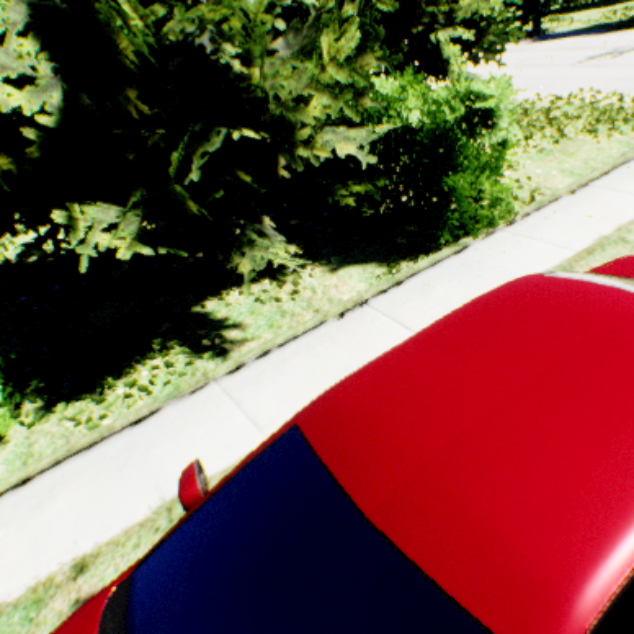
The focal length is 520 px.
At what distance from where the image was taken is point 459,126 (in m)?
5.77

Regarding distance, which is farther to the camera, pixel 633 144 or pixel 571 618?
pixel 633 144

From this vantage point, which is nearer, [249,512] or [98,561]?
[249,512]

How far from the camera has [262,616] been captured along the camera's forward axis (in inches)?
69.6

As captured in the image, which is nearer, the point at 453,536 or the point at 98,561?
the point at 453,536

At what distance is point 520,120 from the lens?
1076 cm

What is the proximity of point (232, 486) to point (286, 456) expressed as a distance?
0.92ft

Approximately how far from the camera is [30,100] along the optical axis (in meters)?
4.52

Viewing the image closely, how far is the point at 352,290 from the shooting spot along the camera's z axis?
6.33 metres

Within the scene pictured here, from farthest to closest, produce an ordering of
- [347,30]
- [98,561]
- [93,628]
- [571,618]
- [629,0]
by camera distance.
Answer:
[629,0] → [347,30] → [98,561] → [93,628] → [571,618]

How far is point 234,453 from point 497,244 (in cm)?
402

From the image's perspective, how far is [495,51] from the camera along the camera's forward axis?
9.97 m

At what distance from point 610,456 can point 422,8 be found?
987 cm

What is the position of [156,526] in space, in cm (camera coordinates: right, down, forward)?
(-111, 149, 387)

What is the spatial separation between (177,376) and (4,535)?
196 centimetres

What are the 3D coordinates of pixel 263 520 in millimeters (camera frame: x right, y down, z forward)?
(-189, 773, 2013)

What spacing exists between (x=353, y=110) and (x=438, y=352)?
9.52 feet

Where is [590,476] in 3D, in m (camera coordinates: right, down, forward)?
(0.88, 0.51, 1.58)

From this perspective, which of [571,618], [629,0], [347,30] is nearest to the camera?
[571,618]

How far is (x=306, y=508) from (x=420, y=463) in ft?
1.51

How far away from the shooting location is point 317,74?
14.9 feet

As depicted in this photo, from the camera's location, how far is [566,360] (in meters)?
2.01

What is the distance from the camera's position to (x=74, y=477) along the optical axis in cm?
455
